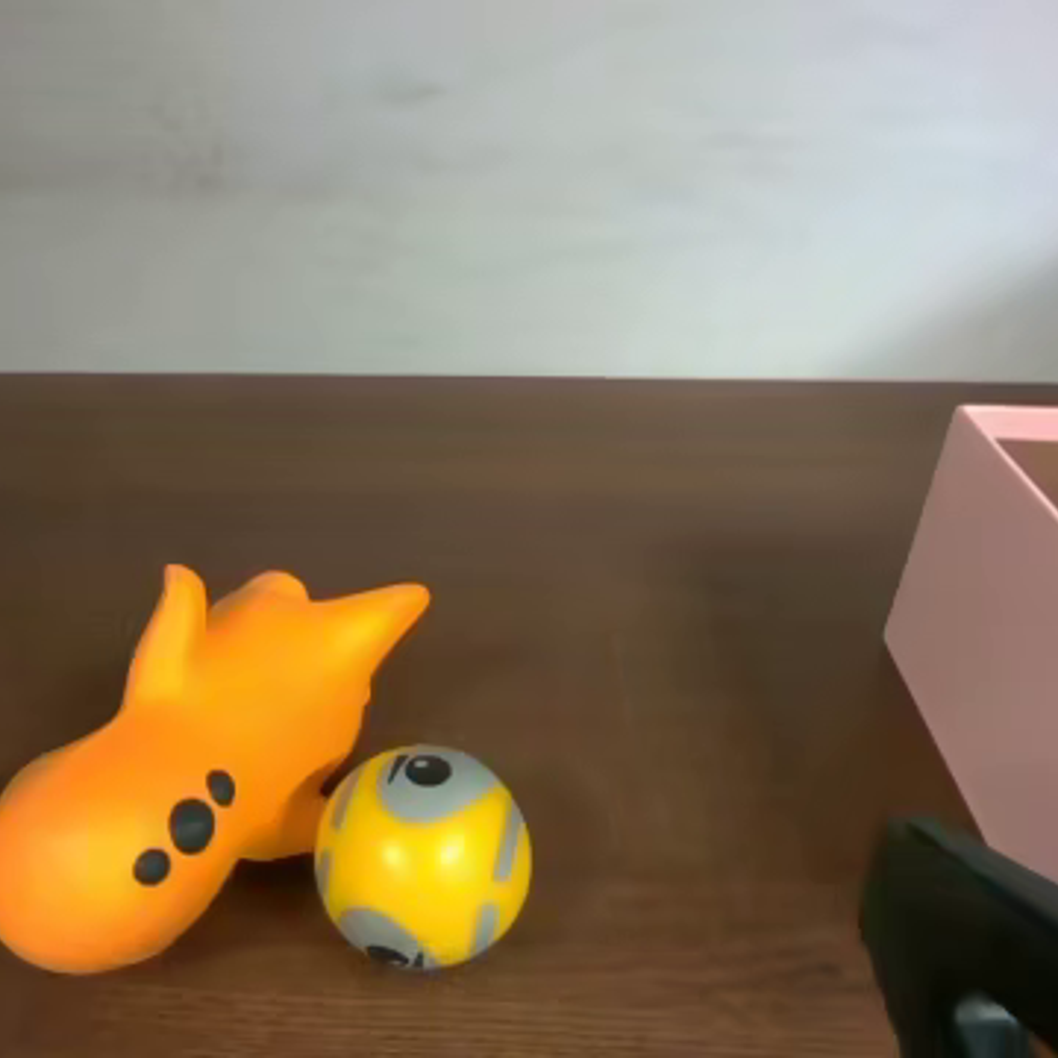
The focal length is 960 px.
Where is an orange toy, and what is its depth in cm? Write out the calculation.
Location: (177, 794)
Edges: (48, 969), (316, 604)
Span in the image = √((316 − 48)² + (969 − 604)²) = 453 px
Real span ≈ 12.7 cm
Distance = focal length × real span ÷ span in the image = 960 × 12.7 ÷ 453 = 26.9 cm
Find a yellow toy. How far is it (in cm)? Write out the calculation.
Location: (421, 850)
Edges: (423, 747), (423, 968)
Span in the image = 968 − 747 = 221 px
Real span ≈ 5.6 cm
Distance = focal length × real span ÷ span in the image = 960 × 5.6 ÷ 221 = 24.3 cm
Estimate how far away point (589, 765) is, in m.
0.328
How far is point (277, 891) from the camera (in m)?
0.285
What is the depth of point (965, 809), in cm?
30.9
